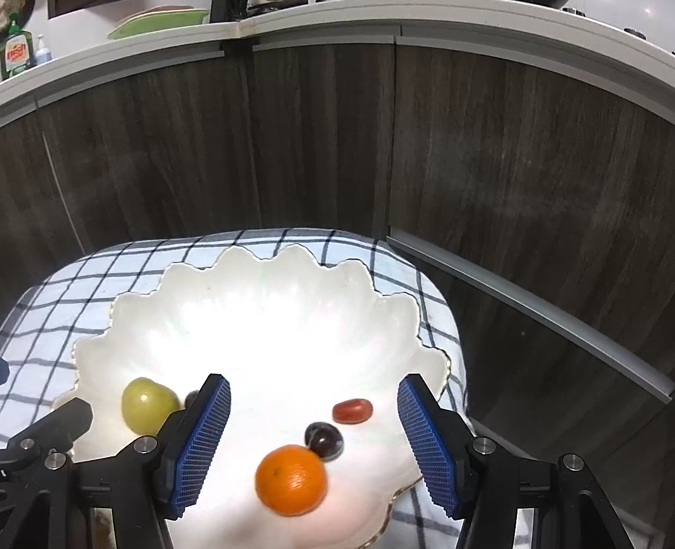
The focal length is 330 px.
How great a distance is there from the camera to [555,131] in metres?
0.307

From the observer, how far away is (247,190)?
0.776m

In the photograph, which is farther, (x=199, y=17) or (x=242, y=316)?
(x=199, y=17)

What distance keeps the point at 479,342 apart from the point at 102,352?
54.5cm

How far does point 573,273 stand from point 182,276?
47.7cm

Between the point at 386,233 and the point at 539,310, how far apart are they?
0.959 feet

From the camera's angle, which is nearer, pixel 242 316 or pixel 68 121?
pixel 242 316

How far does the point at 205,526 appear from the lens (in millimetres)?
156

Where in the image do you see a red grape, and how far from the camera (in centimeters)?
(353, 410), 22.5 centimeters

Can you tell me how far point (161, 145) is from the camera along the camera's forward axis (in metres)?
0.557

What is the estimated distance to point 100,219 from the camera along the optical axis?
1.696 feet

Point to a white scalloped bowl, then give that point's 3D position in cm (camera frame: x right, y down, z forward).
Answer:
(277, 317), at (-5.7, 4.0, 30.8)

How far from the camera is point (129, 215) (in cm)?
56.6

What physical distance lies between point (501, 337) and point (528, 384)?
0.352 feet

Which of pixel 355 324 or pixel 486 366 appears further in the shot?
pixel 486 366

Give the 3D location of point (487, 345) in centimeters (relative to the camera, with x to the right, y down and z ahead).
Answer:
(26.1, 11.9, 52.2)

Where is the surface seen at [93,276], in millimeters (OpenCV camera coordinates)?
(-345, -1, 378)

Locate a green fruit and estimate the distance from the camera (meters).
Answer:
[147, 405], 0.193 meters

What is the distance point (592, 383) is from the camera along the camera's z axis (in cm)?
38.9

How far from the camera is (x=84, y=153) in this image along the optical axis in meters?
0.438
